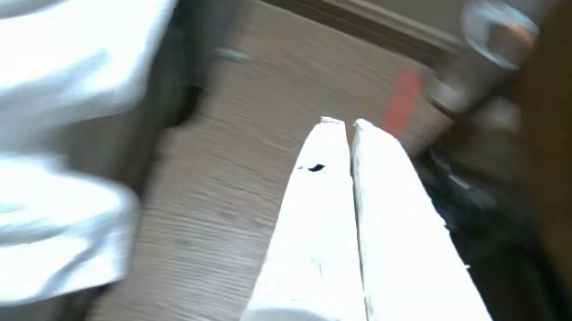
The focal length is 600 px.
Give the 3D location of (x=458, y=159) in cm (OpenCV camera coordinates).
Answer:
(27.8, -0.1, 94.9)

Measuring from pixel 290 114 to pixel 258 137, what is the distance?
6.4cm

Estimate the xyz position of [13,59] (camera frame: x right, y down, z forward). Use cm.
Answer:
(-11.8, -4.3, 25.8)

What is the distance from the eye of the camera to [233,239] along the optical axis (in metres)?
0.843

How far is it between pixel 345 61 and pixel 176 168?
0.329 meters

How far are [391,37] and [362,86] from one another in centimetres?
9.0

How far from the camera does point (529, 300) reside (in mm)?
897

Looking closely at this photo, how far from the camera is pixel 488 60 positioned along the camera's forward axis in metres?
0.806

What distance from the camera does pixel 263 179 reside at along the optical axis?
2.888 ft

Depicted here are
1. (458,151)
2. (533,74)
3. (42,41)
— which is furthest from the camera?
(458,151)

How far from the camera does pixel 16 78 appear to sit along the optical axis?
25.7 cm

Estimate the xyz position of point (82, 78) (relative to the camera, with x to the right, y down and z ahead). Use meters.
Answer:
(-0.100, -0.041, 0.295)

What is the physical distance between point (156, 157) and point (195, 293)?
0.203 m

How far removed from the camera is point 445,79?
37.01 inches

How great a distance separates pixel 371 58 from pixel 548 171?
1.997ft

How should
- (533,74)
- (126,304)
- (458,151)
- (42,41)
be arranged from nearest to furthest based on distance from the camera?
(42,41), (533,74), (126,304), (458,151)

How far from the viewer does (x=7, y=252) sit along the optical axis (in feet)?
0.903

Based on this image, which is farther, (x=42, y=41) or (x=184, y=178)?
(x=184, y=178)

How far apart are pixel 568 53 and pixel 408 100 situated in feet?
1.904

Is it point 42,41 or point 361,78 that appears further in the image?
point 361,78

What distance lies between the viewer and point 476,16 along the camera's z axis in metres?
0.823

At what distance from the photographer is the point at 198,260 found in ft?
2.710
